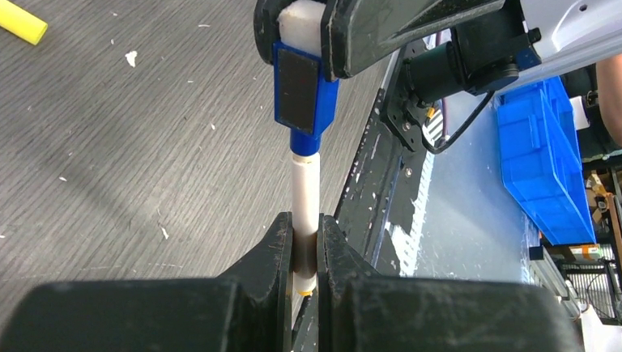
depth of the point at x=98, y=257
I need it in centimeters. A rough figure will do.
17cm
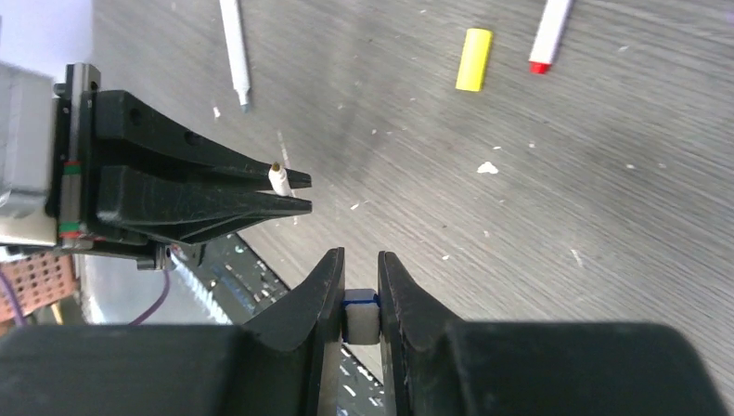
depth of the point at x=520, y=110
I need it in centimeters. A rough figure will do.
20cm
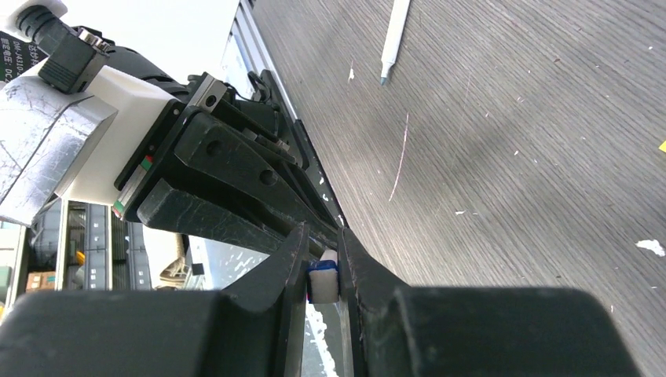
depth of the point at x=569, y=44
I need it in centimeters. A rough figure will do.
19cm
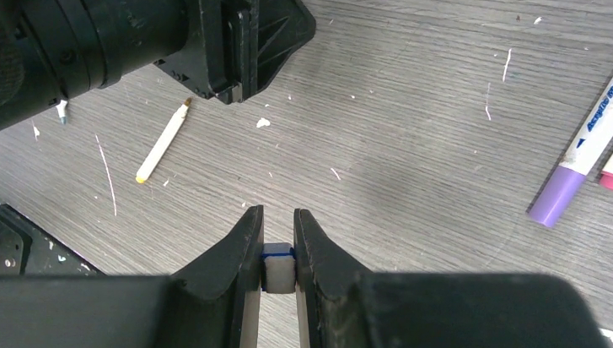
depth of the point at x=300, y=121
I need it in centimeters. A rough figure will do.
25cm
